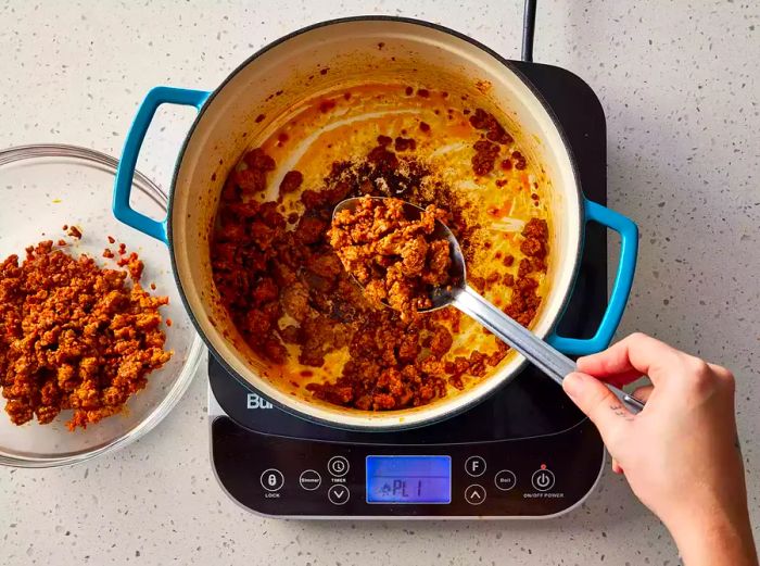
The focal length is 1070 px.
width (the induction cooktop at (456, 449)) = 30 centimeters
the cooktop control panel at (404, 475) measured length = 28 centimeters
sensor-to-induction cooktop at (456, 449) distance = 80 centimeters
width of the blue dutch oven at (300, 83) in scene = 38 centimeters
